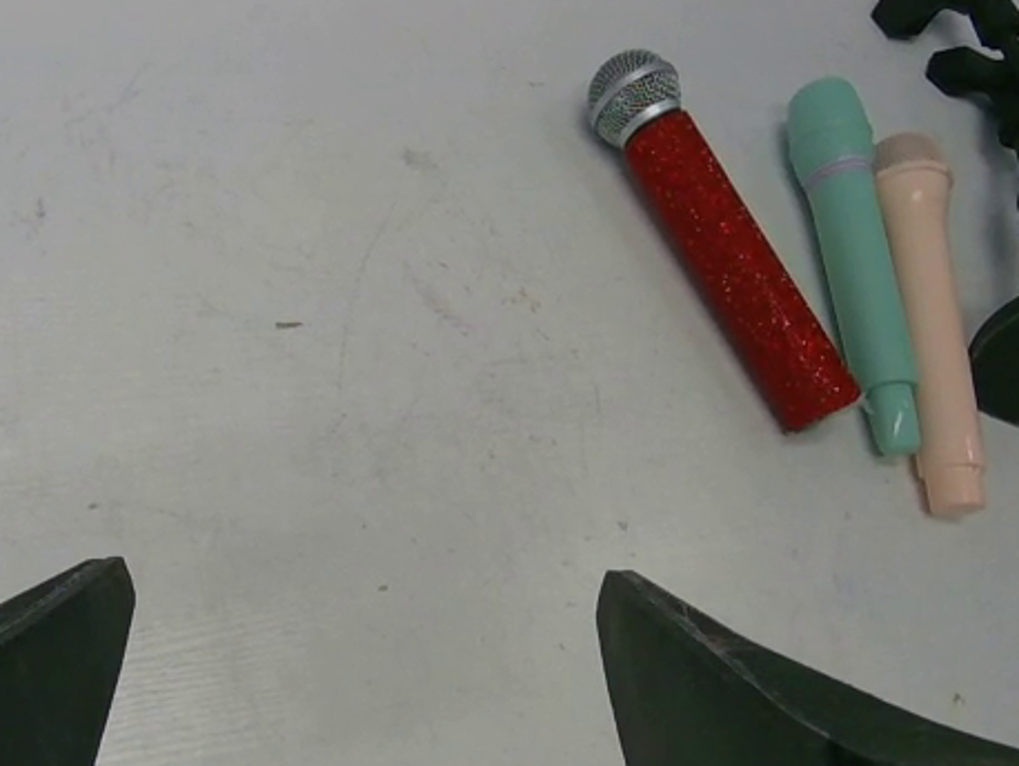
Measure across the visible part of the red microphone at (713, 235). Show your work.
True span ≈ 22.3 cm
Endpoints: (611, 59), (820, 419)
Span in the image = √((820 - 611)² + (419 - 59)²) = 416 px
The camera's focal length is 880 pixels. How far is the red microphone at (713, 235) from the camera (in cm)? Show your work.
Depth = focal length × true span / span in the image = 880 × 22.3 / 416 = 47.2 cm
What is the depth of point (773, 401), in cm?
45.8
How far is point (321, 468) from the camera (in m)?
0.388
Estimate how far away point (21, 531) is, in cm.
34.6
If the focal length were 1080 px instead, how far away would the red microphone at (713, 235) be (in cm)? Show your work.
Depth = focal length × true span / span in the image = 1080 × 22.3 / 416 = 57.9 cm
